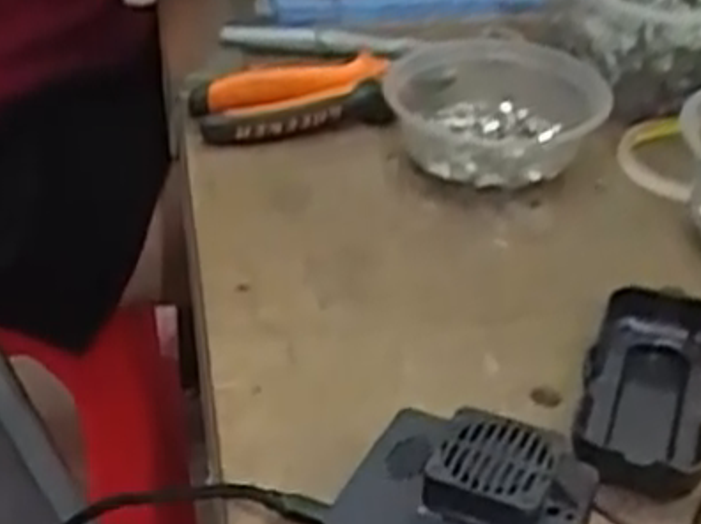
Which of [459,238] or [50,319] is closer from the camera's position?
[459,238]

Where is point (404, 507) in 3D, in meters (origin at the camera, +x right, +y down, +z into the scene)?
(0.018, 0.084, 0.418)

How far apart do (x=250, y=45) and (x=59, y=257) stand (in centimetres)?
26.5

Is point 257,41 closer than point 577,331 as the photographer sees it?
No

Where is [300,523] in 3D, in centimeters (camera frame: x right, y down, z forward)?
(-1.8, 9.5, 44.2)

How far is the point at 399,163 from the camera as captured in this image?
65.4cm

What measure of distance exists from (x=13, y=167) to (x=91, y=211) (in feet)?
0.228

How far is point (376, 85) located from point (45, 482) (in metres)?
0.347

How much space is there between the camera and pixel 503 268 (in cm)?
58.1

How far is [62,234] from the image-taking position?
0.904m

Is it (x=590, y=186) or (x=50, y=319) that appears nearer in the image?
(x=590, y=186)

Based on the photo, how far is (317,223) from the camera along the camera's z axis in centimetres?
60.4

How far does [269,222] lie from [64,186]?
304mm

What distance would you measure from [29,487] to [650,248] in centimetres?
43.5

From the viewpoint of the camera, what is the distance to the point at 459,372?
521 millimetres

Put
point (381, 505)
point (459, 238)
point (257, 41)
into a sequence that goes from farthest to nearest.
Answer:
point (257, 41) > point (459, 238) > point (381, 505)

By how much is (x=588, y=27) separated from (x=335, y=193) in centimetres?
19.0

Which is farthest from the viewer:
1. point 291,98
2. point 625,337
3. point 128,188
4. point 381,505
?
point 128,188

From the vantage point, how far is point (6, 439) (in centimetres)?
76.5

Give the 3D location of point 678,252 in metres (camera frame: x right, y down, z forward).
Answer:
(0.157, -0.004, 0.602)

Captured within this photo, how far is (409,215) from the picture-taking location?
0.627 m

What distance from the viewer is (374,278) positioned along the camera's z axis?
57.4 cm

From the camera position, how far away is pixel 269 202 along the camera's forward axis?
2.055ft
